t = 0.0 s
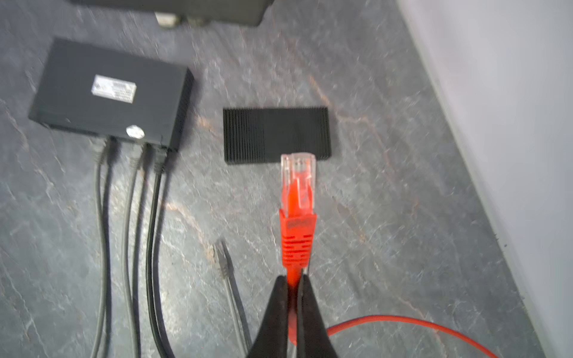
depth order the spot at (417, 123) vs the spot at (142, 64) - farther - The spot at (417, 123).
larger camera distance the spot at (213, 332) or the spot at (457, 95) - The spot at (457, 95).
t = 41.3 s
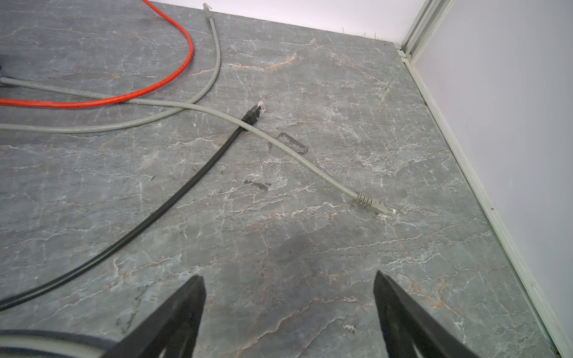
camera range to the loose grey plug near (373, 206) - 0.208 m.
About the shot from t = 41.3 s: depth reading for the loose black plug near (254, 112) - 0.245 m.
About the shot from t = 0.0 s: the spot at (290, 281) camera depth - 0.085 m.
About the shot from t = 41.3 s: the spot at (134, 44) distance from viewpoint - 0.301 m.
